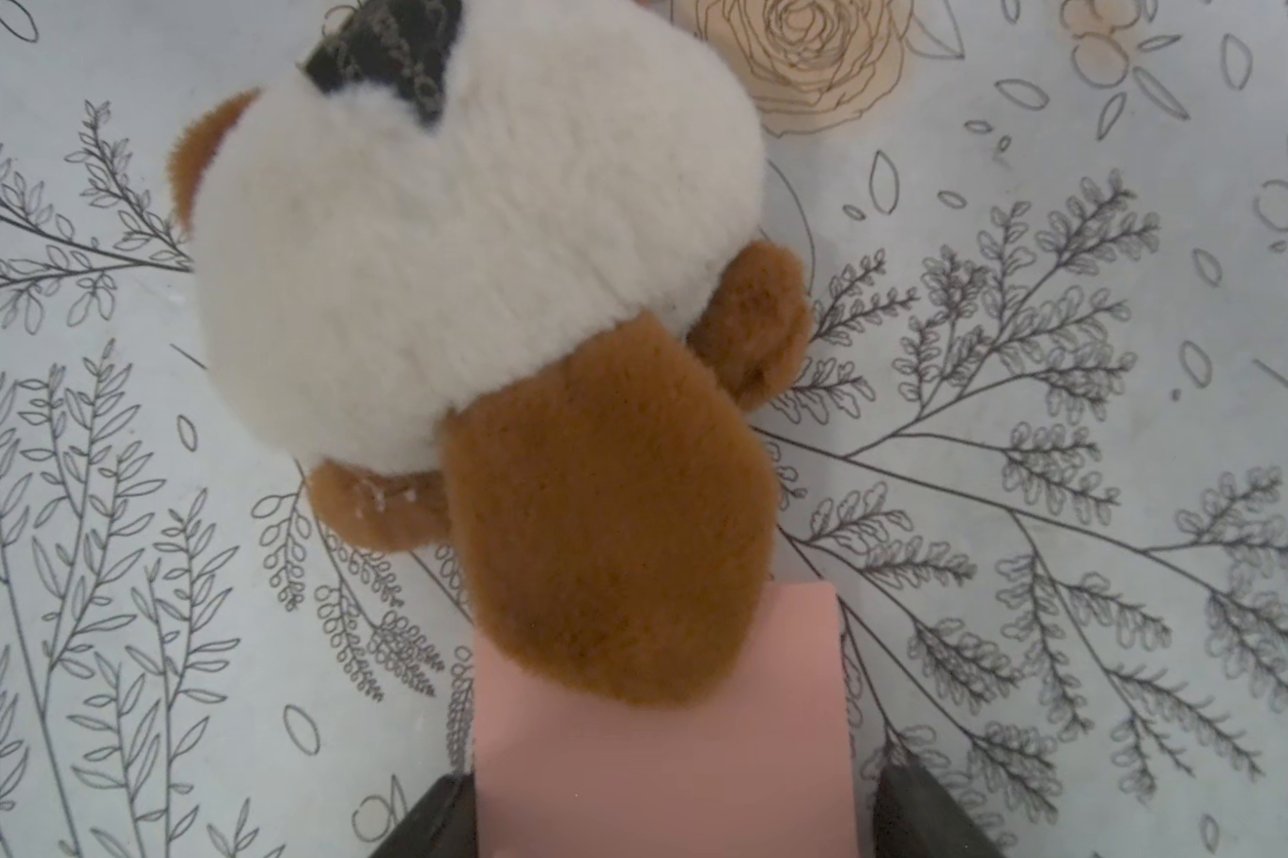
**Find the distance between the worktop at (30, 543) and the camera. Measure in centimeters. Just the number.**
10.3

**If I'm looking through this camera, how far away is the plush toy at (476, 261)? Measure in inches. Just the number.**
2.8

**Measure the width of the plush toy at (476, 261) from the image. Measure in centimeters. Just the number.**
7.0

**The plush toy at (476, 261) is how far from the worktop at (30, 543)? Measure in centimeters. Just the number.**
9.2

